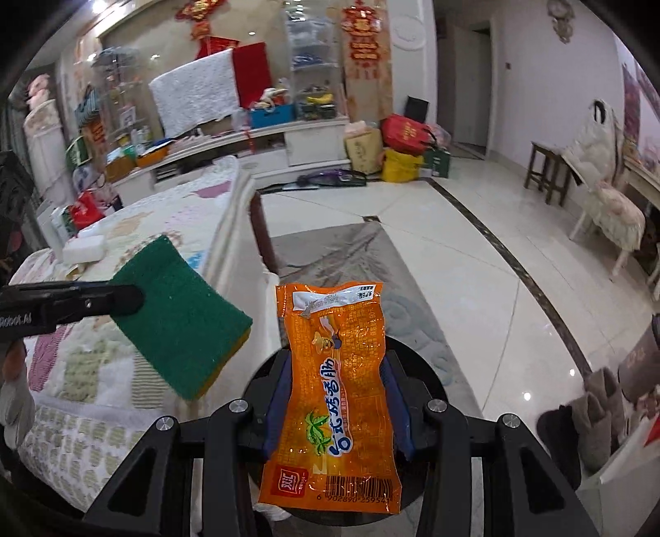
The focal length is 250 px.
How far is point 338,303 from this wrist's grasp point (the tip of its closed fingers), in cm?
3.2

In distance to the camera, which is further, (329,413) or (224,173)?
(224,173)

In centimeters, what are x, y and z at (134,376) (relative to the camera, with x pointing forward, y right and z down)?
(15.4, -16.2, 6.7)

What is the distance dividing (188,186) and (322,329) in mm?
578

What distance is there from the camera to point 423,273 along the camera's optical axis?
3.148 feet

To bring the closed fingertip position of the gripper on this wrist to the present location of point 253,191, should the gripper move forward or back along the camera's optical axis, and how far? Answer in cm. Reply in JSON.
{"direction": "forward", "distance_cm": 38.8}

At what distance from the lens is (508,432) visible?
56 mm

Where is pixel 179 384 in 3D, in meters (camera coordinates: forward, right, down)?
(0.108, -0.079, 0.047)

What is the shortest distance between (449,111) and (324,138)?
2586mm

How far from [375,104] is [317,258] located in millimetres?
1522

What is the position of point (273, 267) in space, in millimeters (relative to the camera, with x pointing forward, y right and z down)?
(910, -215, -96)

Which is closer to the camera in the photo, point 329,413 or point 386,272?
point 329,413

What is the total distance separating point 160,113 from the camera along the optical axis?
1.355 m

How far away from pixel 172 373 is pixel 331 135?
1.777m

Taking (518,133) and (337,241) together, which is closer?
(337,241)

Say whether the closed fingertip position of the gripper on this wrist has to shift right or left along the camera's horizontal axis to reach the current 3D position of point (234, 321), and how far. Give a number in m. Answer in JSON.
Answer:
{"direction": "left", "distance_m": 0.056}

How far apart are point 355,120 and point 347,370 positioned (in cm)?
212.8

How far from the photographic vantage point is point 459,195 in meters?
1.509

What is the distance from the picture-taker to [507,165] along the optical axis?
212.7 centimetres

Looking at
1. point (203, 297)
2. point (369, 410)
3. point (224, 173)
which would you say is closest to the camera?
point (369, 410)

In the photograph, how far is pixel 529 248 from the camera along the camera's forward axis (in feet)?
3.457

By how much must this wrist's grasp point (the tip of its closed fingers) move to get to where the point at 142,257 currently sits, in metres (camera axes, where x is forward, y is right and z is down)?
(0.006, -0.129, -0.061)

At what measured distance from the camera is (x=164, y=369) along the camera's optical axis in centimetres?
11.1

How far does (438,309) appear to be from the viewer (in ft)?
2.705

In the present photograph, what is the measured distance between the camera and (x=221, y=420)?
0.068m

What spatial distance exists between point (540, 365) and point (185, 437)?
94.0 centimetres

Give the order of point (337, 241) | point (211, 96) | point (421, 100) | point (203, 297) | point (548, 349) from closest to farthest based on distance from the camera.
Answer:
1. point (203, 297)
2. point (548, 349)
3. point (337, 241)
4. point (211, 96)
5. point (421, 100)
